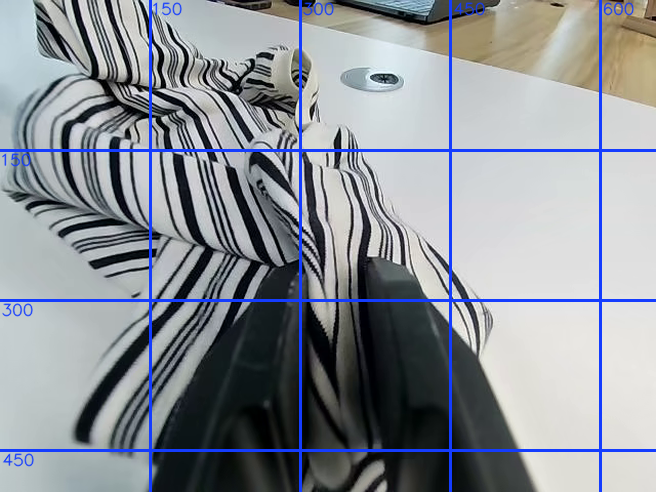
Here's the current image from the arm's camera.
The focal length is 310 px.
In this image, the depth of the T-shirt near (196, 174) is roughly 12.3 cm.
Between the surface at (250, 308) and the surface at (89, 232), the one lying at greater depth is the surface at (89, 232).
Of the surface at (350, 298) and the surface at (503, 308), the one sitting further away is the surface at (503, 308).
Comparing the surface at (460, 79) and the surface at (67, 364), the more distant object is the surface at (460, 79).
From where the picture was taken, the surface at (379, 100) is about 26.6 cm away.
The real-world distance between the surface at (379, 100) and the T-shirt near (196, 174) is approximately 20.0 cm.
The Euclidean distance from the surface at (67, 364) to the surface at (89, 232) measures 5.5 cm.
